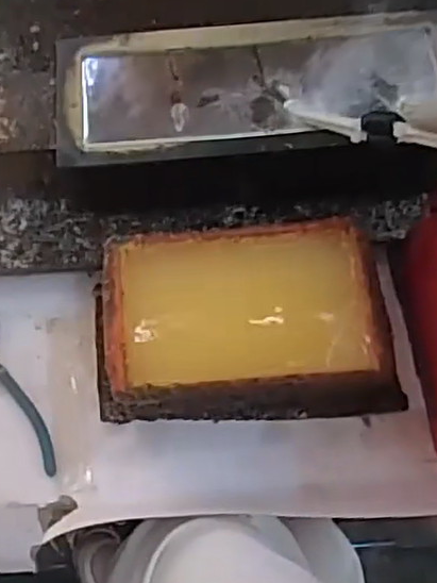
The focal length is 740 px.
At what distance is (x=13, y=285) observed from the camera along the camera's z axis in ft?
2.026

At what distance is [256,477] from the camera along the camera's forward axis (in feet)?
1.819

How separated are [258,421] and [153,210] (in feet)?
0.704

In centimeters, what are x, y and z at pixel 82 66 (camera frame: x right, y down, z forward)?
(-11.7, -19.3, 62.5)

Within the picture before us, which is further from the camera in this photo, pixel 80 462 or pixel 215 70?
pixel 215 70

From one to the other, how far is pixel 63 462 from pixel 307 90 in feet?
1.177

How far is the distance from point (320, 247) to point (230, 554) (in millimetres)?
237

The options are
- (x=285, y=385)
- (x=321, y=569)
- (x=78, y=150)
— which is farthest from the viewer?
(x=321, y=569)

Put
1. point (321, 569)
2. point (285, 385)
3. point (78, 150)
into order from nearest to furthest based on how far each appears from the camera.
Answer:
1. point (285, 385)
2. point (78, 150)
3. point (321, 569)

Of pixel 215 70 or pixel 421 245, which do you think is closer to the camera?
pixel 421 245

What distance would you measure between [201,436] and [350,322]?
0.143 meters

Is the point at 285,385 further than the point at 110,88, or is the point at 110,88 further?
the point at 110,88

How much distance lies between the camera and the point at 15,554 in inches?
21.21

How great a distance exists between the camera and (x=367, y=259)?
570 mm

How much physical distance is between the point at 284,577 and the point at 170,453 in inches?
5.18

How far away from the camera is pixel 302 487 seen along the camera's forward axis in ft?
1.797

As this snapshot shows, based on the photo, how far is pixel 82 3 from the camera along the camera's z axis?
0.779m

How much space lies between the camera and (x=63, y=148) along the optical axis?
1.919ft

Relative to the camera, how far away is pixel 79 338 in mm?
596

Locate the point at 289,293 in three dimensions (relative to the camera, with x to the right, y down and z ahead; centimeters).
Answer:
(5.4, 0.1, 57.0)

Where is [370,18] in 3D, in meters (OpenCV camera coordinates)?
(0.133, -0.241, 0.661)

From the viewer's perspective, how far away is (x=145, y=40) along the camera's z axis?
2.128 feet

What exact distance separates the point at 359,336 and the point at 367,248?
72 mm
